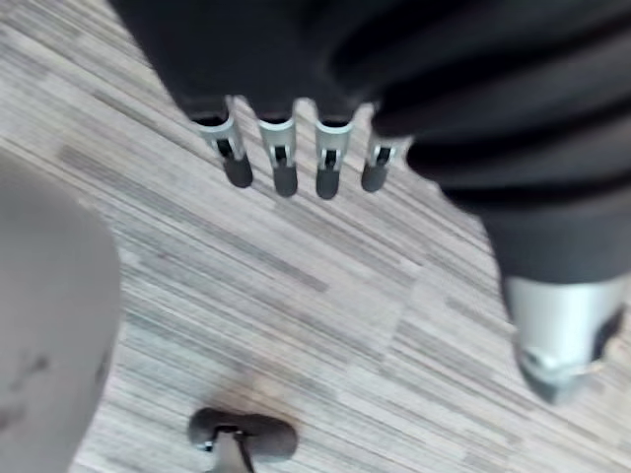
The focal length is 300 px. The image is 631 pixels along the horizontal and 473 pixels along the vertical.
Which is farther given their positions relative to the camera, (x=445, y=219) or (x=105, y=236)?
(x=445, y=219)

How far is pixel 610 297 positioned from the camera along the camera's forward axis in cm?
12.1

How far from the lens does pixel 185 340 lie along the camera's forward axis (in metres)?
0.494

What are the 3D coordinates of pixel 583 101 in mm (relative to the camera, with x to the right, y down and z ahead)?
(69, -38, 77)

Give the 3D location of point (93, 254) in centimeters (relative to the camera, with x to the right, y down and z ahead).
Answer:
(-12.7, 0.5, 16.4)

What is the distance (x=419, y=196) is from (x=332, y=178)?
1.636 ft

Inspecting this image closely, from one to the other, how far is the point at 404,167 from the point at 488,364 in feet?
1.575

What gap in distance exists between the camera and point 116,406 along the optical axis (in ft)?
1.495

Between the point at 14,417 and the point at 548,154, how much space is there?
0.210m

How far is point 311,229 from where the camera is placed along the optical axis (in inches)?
22.78

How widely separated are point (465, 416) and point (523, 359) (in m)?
0.597

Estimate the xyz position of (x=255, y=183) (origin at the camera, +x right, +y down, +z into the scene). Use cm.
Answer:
(-12.7, -11.7, 56.0)

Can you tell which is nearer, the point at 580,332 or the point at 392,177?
the point at 580,332

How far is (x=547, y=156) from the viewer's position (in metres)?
0.088

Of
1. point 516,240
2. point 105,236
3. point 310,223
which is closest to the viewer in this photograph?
point 516,240

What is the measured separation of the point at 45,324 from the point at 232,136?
0.116 meters

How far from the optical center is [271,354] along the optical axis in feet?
1.739

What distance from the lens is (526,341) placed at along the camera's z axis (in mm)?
148

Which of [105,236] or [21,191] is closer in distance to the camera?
[21,191]

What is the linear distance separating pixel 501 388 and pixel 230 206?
2.314 ft

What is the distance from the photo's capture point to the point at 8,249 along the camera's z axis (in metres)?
0.119

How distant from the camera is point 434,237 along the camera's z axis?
0.657 metres

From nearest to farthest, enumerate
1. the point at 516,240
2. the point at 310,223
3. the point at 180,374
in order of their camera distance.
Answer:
the point at 516,240 → the point at 180,374 → the point at 310,223
